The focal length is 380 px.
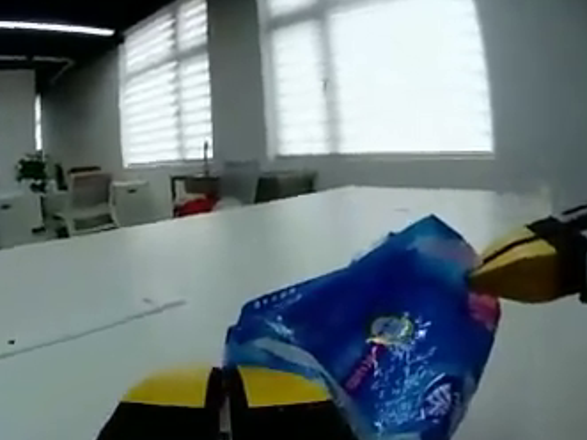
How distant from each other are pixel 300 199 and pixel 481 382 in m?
1.217

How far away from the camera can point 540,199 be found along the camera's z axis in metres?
1.139

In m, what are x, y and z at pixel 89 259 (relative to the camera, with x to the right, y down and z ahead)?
(-0.410, 0.089, 0.681)

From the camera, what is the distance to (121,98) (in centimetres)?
405.7

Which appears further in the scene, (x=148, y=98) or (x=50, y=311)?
(x=148, y=98)

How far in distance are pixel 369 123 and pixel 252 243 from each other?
1.817 m

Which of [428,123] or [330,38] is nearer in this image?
[428,123]

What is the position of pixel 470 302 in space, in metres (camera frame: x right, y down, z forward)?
(0.089, 0.042, 0.169)

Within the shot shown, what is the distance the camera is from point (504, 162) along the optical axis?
193.5cm

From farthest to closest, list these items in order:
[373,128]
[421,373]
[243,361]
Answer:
1. [373,128]
2. [421,373]
3. [243,361]

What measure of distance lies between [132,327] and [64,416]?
0.582 feet

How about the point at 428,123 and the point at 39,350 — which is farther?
the point at 428,123

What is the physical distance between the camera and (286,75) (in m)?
2.675

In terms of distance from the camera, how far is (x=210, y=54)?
9.953 feet

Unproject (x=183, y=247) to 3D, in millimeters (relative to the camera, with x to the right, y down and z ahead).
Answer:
(-238, 62, 795)

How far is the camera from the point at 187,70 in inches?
130.36

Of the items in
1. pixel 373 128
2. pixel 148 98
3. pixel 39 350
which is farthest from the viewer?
pixel 148 98

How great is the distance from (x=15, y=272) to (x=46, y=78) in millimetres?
5797

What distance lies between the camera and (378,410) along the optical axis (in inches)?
4.64

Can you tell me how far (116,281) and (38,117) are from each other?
581.8cm

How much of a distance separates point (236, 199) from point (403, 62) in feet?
4.664

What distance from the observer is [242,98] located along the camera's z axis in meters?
2.912

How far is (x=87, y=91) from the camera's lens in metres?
4.545
